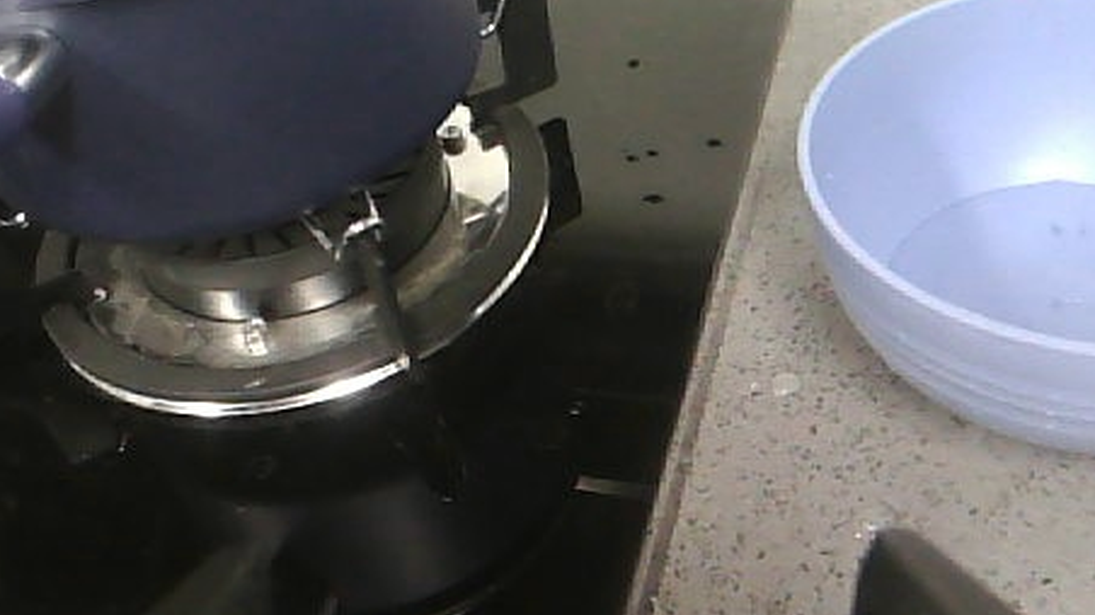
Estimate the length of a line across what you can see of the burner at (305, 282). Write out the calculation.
True span ≈ 16.2 cm
Endpoints: (65, 357), (546, 208)
Span in pixels = √((546 − 65)² + (357 − 208)²) = 504 px
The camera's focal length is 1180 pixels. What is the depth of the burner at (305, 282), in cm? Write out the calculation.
Depth = focal length × true span ÷ span in pixels = 1180 × 16.2 ÷ 504 = 37.9 cm
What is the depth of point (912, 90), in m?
0.353
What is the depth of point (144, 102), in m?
0.292
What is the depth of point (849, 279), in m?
0.288
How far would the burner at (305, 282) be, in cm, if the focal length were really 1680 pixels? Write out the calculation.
Depth = focal length × true span ÷ span in pixels = 1680 × 16.2 ÷ 504 = 54.0 cm
